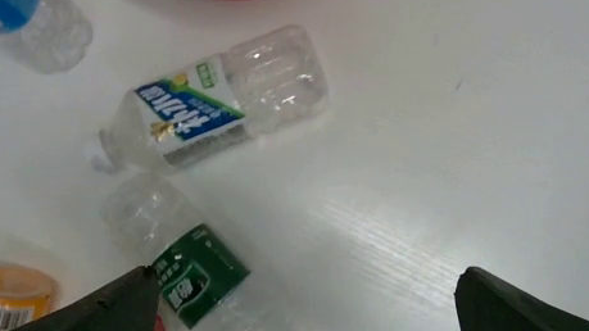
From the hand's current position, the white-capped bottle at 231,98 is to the left.
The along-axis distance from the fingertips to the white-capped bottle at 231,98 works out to 8.8 in.
